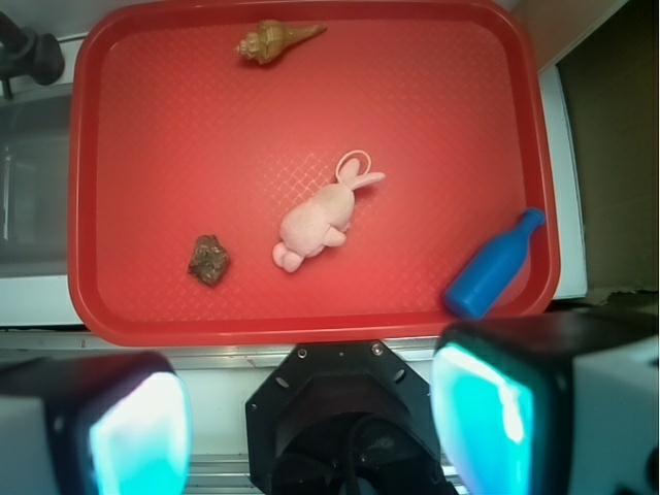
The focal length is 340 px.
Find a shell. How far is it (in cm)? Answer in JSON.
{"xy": [274, 39], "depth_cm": 27.7}
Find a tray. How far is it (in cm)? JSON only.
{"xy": [125, 155], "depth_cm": 28.8}
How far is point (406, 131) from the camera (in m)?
0.294
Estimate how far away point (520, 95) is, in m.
0.295
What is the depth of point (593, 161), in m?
0.284
